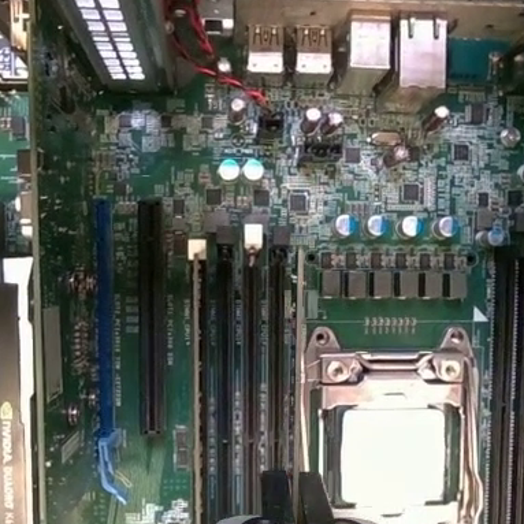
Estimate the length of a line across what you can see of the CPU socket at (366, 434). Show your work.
Physical size ≈ 7.3 cm
Edge pixels: (301, 434), (476, 434)
Size in the image = 476 − 301 = 175 px
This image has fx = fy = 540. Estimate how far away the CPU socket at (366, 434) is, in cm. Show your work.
Distance = focal length × physical size / size in the image = 540 × 7.3 / 175 = 22.5 cm
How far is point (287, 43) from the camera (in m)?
0.199
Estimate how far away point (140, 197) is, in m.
0.210
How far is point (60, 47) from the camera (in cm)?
15.7
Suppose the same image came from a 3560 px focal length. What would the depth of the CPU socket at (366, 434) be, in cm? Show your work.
Distance = focal length × physical size / size in the image = 3560 × 7.3 / 175 = 148.5 cm
